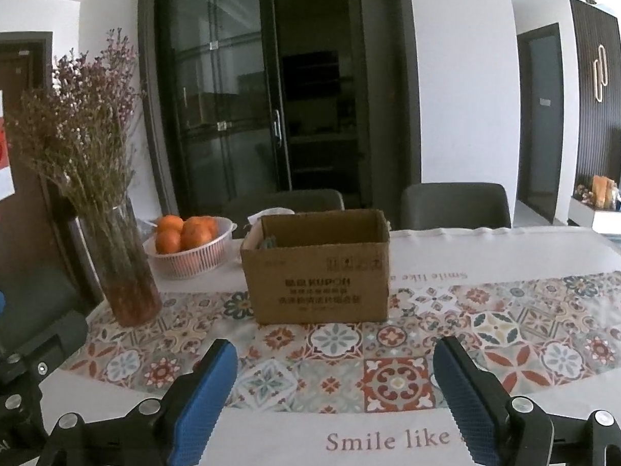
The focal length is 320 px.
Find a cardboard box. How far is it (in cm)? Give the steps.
Pixel: (318, 263)
Endpoints: (243, 268), (389, 264)
Size in the image = √((389 − 243)² + (268 − 264)²) = 146 px
True size ≈ 23.0 cm
Depth = focal length × true size / size in the image = 320 × 23.0 / 146 = 50.4 cm
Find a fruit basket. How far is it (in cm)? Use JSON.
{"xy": [193, 254], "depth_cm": 69.3}
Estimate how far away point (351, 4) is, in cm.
138.0
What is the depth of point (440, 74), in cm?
134.0
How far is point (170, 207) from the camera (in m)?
1.78
